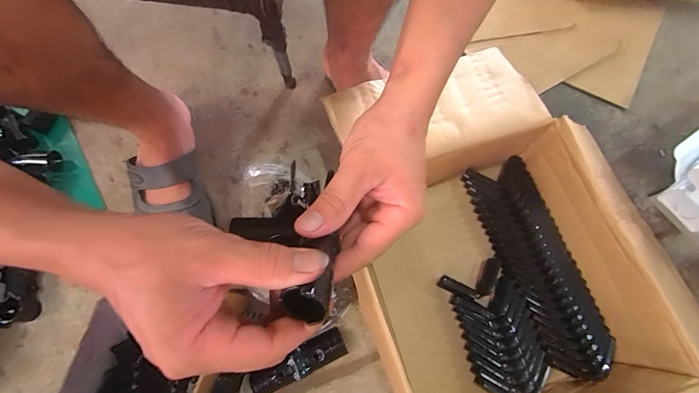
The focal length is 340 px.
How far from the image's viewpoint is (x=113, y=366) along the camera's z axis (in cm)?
44.3

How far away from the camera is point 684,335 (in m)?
0.352

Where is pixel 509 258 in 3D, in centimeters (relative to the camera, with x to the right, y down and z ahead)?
(22.4, 8.6, 47.6)

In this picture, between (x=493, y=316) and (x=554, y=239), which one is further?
(x=554, y=239)

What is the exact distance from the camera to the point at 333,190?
0.229 m

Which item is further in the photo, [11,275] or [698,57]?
[698,57]

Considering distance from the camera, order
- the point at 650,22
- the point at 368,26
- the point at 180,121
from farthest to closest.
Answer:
the point at 650,22, the point at 180,121, the point at 368,26

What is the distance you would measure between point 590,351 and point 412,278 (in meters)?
0.240

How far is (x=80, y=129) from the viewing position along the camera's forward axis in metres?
0.574

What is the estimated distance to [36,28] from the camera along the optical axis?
253 millimetres

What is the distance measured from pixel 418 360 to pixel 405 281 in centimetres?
10.4

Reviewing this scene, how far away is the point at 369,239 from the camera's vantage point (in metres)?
0.244

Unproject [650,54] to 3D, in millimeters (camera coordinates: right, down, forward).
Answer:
(549, -260, 622)

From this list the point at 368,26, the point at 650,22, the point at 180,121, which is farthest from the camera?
the point at 650,22

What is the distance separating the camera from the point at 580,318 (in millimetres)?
452

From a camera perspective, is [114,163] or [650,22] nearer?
[114,163]

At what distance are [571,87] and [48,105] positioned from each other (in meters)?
0.721

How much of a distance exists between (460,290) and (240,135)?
1.381 ft

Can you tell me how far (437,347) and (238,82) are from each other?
0.537m

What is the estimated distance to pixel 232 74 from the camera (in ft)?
2.010

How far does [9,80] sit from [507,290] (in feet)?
1.831

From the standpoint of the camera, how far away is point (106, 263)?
18.3 centimetres

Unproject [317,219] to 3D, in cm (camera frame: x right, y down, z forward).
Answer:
(-2.1, 1.5, 22.1)
